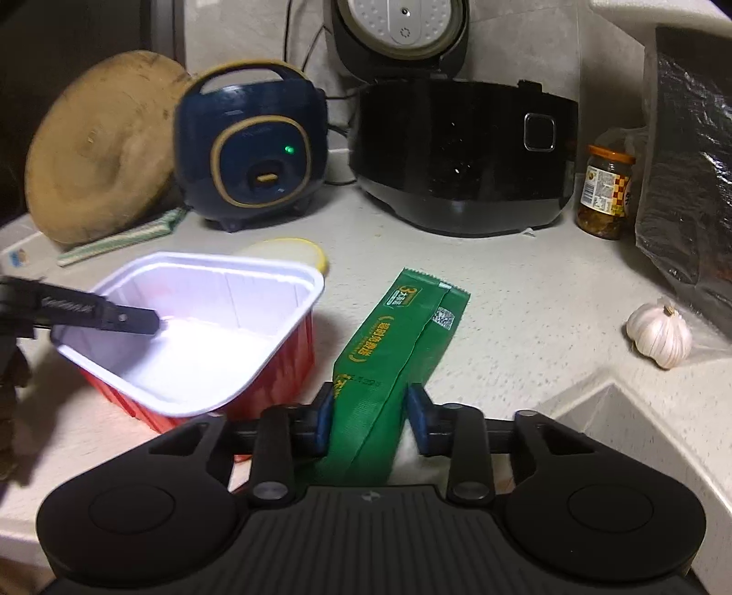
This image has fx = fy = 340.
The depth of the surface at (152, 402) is 0.10 m.
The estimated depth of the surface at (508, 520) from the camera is 0.05 m.
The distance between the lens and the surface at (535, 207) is 0.35 m.
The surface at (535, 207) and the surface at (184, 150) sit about 0.43 m from each other.
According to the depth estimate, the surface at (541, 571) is 0.03 m from the camera.
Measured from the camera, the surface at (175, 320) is 0.24 m away.
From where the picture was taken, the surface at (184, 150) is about 0.34 m away.
